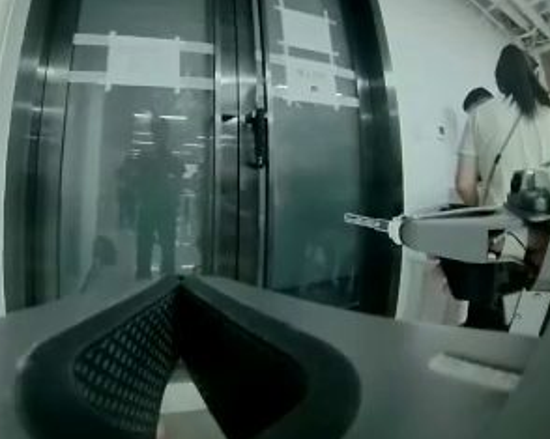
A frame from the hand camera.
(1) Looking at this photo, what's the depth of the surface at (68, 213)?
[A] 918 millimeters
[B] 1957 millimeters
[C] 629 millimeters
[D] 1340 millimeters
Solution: A
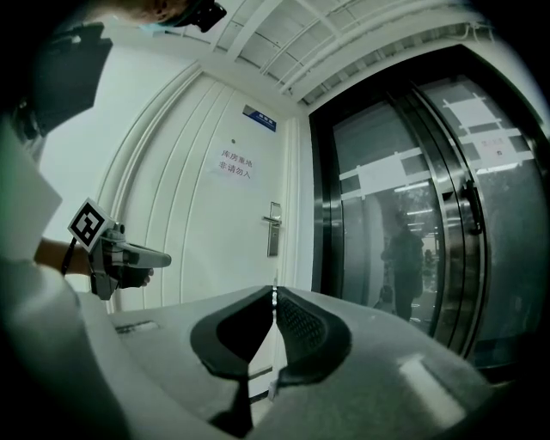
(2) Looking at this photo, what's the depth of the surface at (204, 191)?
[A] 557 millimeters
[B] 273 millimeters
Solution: A
